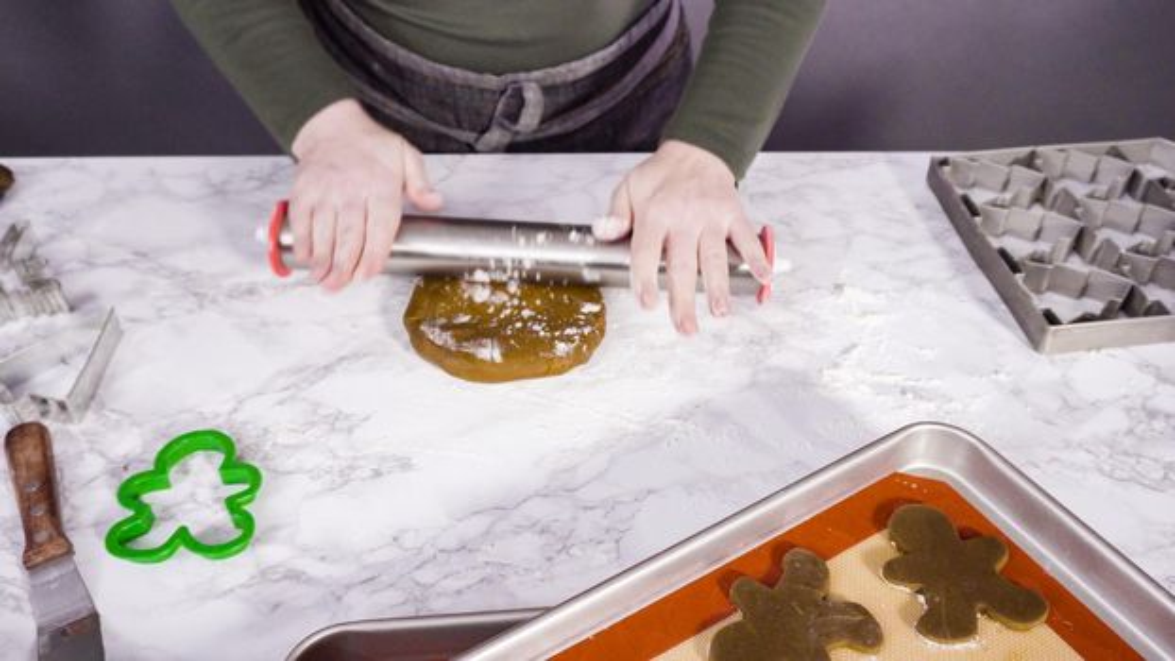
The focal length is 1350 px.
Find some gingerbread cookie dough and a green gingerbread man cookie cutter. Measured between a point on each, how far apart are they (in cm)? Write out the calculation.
Gingerbread cookie dough: pixel (503, 327), depth ≈ 101.7 cm
Green gingerbread man cookie cutter: pixel (165, 482), depth ≈ 91.6 cm
Gap across the image ≈ 24.7 cm
Depth gap = 101.7 - 91.6 = 10.1 cm
Total distance = sqrt(gap across the image^2 + depth gap^2) = sqrt(24.7^2 + 10.1^2) = 26.7 cm
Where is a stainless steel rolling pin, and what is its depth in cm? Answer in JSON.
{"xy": [509, 250], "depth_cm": 102.8}
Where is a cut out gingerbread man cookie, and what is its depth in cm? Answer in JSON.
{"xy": [956, 576], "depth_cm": 77.0}
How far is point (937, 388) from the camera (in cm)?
100.5
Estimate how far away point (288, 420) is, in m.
0.974
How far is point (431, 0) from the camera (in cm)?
120.5
